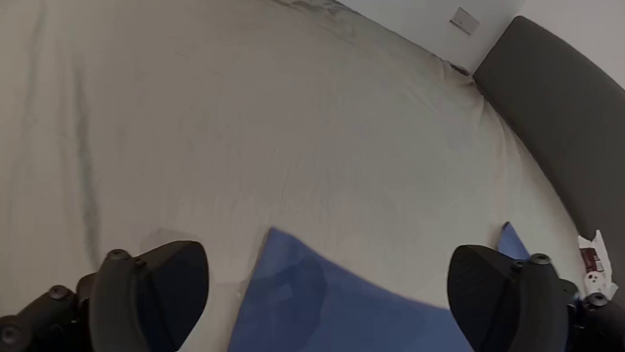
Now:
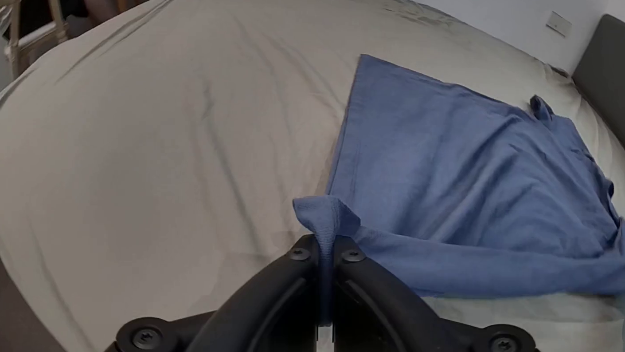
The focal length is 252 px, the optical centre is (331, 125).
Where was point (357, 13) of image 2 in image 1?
out of view
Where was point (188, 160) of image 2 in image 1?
out of view
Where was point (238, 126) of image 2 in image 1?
out of view
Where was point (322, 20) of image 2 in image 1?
[150, 2]
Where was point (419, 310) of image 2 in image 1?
on the gripper
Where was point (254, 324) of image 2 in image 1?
on the gripper
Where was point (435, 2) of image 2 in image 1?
out of view
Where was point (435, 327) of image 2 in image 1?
on the gripper
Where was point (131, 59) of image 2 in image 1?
out of view
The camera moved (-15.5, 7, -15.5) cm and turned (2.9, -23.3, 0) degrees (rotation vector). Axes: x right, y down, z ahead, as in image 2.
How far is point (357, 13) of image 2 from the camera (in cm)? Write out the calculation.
Match in image 1: out of view, so can't triangulate
Estimated depth: about 77.3 cm
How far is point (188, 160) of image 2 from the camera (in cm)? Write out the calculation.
Match in image 1: out of view, so can't triangulate
Estimated depth: about 25.6 cm
